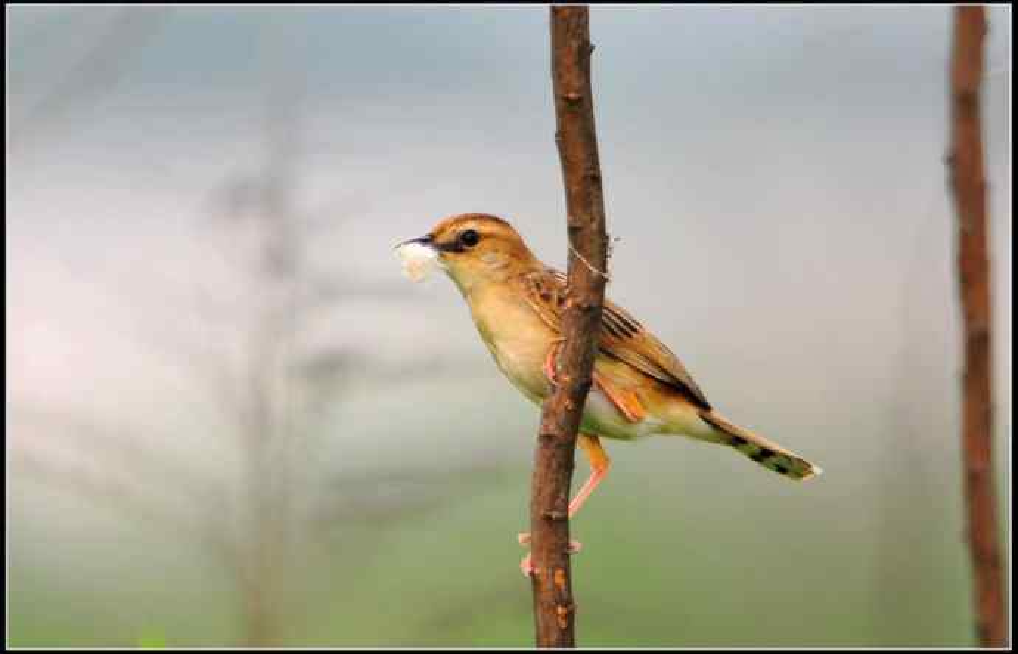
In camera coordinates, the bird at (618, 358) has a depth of 41.3 centimetres.
